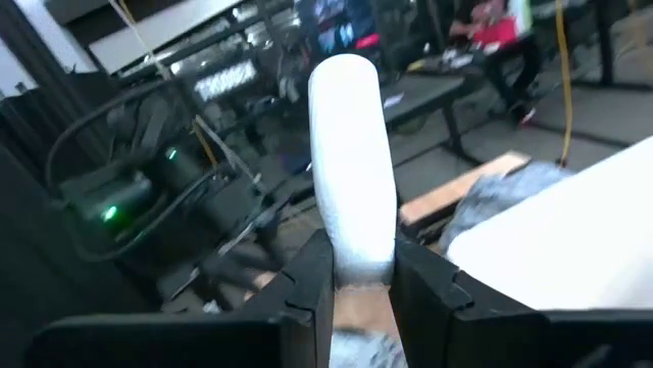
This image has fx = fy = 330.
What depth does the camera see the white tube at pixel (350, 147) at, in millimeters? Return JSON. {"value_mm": 101}
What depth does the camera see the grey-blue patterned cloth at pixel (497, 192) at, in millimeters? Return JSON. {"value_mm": 573}
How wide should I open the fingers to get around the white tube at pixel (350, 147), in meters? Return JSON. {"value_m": 0.025}
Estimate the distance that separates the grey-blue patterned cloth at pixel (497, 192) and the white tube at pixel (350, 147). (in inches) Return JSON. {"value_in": 21.7}
